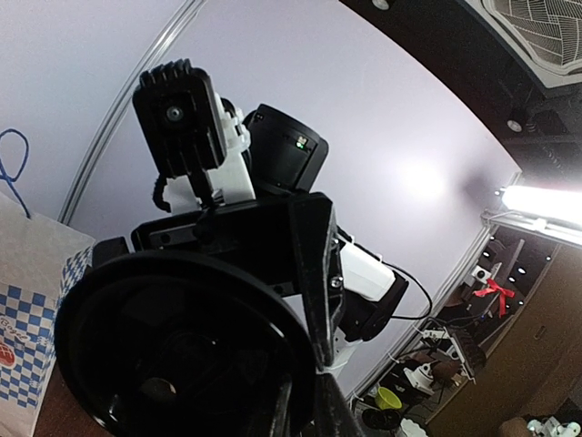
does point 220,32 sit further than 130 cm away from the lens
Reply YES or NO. NO.
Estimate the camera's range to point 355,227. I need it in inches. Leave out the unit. 30.9
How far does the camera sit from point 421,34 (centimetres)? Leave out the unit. 184.4
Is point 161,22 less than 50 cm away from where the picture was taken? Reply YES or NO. NO.
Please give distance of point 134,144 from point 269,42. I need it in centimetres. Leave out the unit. 43.4
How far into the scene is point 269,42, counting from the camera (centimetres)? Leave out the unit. 67.5
